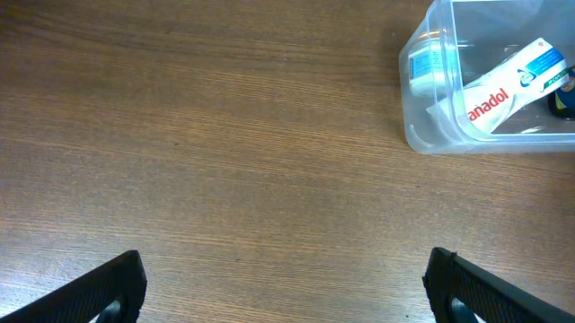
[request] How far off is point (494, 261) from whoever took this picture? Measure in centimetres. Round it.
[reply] About 27 centimetres.
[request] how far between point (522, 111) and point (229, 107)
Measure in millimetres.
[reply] About 299 millimetres.
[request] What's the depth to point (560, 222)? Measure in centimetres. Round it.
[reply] About 28 centimetres.
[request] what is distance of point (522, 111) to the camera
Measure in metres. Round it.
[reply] About 0.30 metres.
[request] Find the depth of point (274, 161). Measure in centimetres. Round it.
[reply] About 28 centimetres.
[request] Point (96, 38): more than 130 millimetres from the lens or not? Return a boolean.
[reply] True
